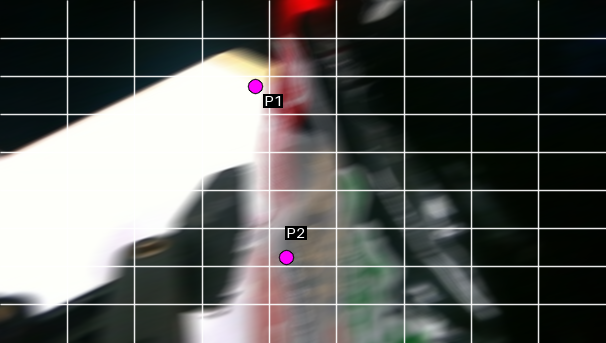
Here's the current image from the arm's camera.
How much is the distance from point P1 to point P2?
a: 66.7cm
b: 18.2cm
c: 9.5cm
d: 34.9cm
d

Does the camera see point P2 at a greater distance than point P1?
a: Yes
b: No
b

